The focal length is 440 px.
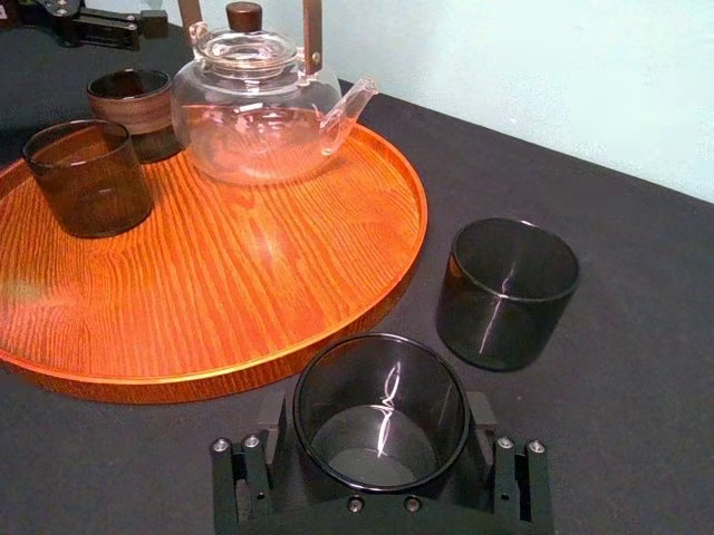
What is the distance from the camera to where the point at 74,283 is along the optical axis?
278 millimetres

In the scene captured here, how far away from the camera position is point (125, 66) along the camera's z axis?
1.872 feet

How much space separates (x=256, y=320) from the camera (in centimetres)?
26.3

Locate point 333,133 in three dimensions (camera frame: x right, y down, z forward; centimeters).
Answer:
(-2.1, -11.2, 34.6)

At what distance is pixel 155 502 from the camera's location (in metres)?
0.190

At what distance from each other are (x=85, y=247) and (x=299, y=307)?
0.162 meters

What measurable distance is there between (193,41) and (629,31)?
36.3 cm

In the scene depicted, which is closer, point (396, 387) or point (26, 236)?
point (396, 387)

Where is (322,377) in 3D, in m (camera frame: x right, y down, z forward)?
(-0.015, 0.044, 0.187)

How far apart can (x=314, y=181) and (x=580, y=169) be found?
25.3cm

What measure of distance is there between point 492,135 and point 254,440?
412mm

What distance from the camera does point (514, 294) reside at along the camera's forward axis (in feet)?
0.914

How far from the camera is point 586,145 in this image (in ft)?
1.431

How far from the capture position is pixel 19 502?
7.45 inches

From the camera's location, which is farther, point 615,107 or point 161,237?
point 615,107

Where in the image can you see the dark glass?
[379, 405]

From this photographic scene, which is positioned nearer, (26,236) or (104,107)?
(26,236)

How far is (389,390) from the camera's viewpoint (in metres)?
0.201
